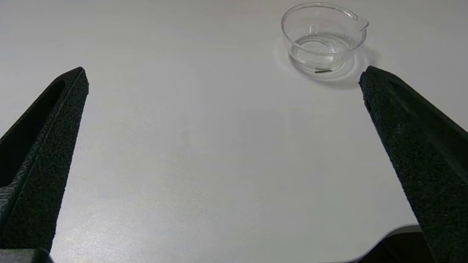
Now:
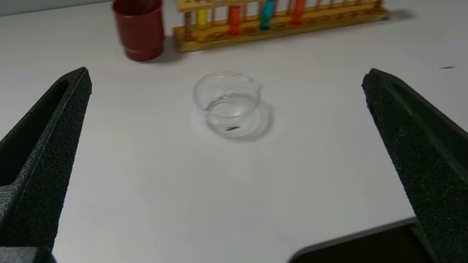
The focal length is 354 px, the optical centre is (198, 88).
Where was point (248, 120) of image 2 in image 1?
[343, 64]
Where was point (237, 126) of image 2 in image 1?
[329, 69]
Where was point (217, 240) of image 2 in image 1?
[293, 194]
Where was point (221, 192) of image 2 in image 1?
[302, 140]
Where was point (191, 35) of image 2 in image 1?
out of view
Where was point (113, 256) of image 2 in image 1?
[168, 189]
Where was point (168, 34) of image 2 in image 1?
out of view
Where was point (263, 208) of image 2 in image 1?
[354, 166]
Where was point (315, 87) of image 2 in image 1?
[434, 36]
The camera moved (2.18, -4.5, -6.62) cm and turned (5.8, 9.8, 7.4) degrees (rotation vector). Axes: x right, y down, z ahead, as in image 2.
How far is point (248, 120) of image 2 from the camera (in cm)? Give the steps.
Same point in image 1: (343, 64)
Lens distortion: small
Corrected for the turn = (343, 64) rotated by (-5.8, -9.8, -7.4) degrees = (274, 86)
Disparity in y = 86 - 120 = -34 px
Pixels from centre = 86 - 88 = -2 px
Depth = (focal length · move down - pixels from centre · move ahead) / disparity = (354 · (-4.5) - (-2) · (-6.62)) / (-34) = (-1593 - 13.24) / (-34) = -1606.24 / (-34) = 47.2 cm
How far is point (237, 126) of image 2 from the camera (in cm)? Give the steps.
Same point in image 1: (329, 69)
Lens distortion: small
Corrected for the turn = (329, 69) rotated by (-5.8, -9.8, -7.4) degrees = (262, 93)
Disparity in y = 93 - 126 = -33 px
Pixels from centre = 93 - 88 = 5 px
Depth = (focal length · move down - pixels from centre · move ahead) / disparity = (354 · (-4.5) - 5 · (-6.62)) / (-33) = (-1593 - (-33.1)) / (-33) = -1559.9 / (-33) = 47.3 cm
